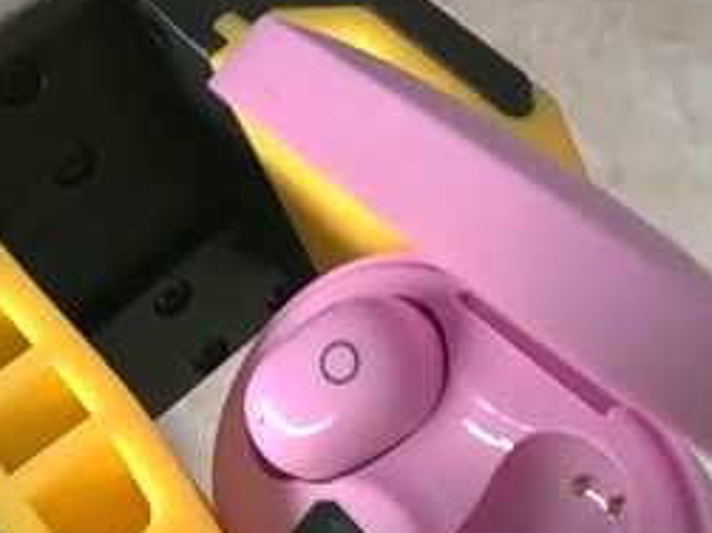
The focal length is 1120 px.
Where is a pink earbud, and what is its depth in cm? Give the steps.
Position in the image: (347, 386)
Endpoints: (256, 445), (436, 326)
Apparent span = √((436 − 256)² + (445 − 326)²) = 216 px
Physical span ≈ 2.1 cm
Distance from the camera = focal length × physical span ÷ apparent span = 1120 × 2.1 ÷ 216 = 10.9 cm
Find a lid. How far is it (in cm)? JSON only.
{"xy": [631, 313], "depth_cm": 6.9}
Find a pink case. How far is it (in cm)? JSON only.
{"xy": [548, 506], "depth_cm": 9.9}
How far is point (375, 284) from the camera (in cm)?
11.7
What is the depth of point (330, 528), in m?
0.107
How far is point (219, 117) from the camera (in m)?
0.153
